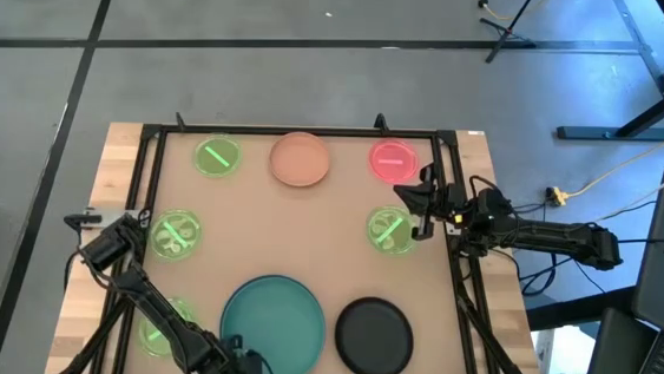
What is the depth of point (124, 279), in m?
0.642
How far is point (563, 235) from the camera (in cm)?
80.9
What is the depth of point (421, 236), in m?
0.803
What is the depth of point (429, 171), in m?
0.874
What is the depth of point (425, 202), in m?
0.817
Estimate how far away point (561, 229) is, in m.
0.815
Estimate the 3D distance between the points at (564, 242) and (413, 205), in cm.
33.4
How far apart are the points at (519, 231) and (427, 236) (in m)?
0.228
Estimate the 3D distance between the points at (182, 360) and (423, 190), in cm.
60.0
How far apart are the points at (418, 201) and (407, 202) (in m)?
0.028
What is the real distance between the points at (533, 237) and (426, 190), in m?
0.268
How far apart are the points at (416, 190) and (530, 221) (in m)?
0.267
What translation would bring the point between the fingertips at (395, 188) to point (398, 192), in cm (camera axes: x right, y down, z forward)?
0.6, 1.0, 0.3
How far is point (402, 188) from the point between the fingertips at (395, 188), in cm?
1.5
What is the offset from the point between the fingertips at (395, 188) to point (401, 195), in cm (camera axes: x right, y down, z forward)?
1.4, 1.6, 0.3
